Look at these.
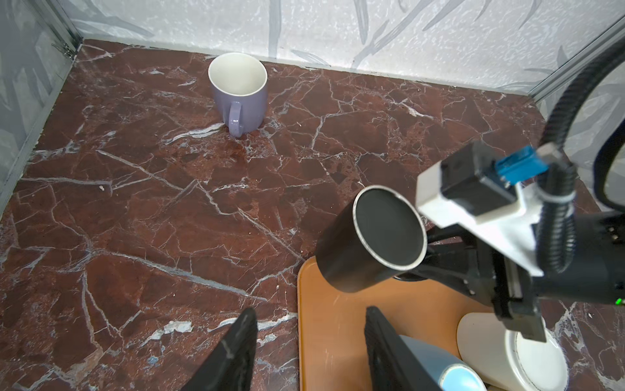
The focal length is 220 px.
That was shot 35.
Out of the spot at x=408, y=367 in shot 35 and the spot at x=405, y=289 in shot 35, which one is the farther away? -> spot at x=405, y=289 in shot 35
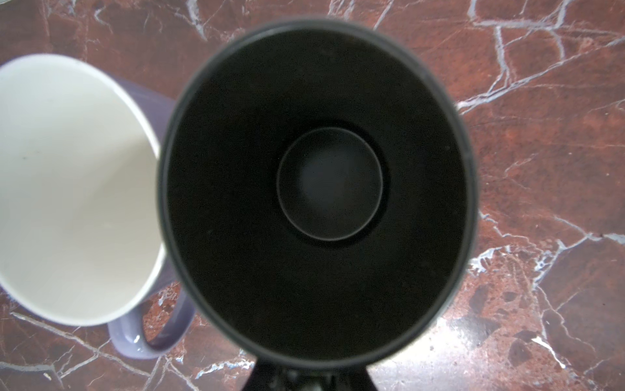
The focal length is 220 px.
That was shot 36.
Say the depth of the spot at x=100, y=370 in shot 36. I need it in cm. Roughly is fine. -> 19
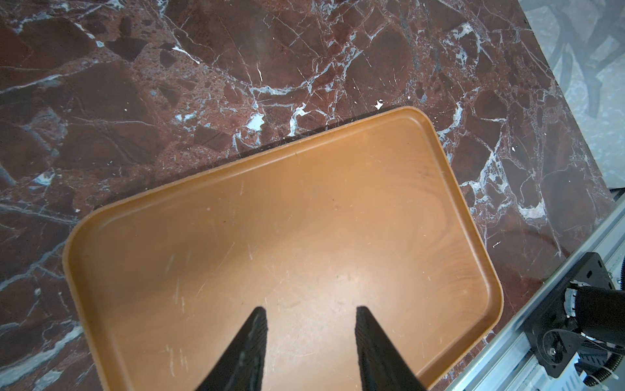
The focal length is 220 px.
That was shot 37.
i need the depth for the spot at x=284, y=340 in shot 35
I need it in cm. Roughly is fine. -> 29
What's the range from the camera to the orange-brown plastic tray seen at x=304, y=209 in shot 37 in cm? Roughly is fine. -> 23
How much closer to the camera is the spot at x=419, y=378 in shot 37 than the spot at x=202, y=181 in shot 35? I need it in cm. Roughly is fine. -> 12
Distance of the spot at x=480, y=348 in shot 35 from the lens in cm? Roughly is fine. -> 29
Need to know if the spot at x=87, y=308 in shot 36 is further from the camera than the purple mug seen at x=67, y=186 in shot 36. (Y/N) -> N
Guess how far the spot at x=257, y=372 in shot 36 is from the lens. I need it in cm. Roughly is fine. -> 6
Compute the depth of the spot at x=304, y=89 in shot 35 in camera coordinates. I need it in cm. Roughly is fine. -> 47
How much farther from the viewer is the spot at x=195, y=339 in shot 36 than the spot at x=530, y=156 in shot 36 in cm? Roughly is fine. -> 4
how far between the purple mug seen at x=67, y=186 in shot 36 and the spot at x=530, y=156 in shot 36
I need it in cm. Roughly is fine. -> 25
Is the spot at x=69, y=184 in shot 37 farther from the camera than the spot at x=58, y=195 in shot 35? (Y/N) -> N
